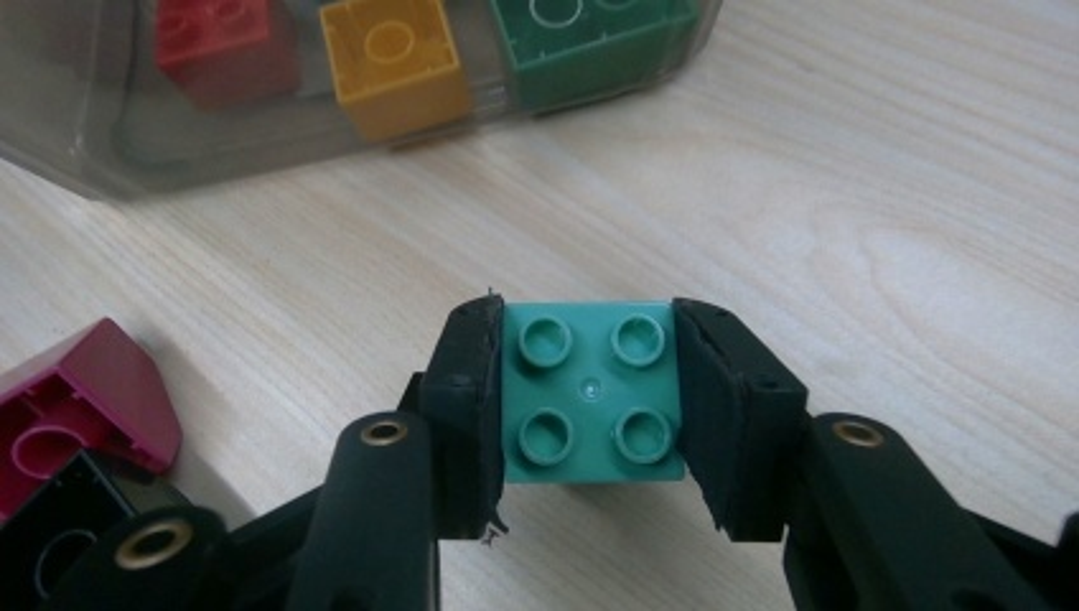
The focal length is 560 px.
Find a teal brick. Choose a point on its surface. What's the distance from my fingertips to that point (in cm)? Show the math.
Where the fingertips would meet: pixel (582, 337), depth ≈ 11.2 cm
Teal brick: pixel (589, 362), depth ≈ 9.4 cm
Forward = object depth − fingertip depth = 9.4 − 11.2 = -1.8 cm
Right of the fingertips ≈ 0.0 cm
Down from the fingertips ≈ 0.3 cm
Total distance = √(forward² + right² + down²) = √((-1.8)² + 0.0² + 0.3²) = 1.8 cm
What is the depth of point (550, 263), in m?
0.145
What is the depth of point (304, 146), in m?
0.151
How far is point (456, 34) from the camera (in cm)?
13.0
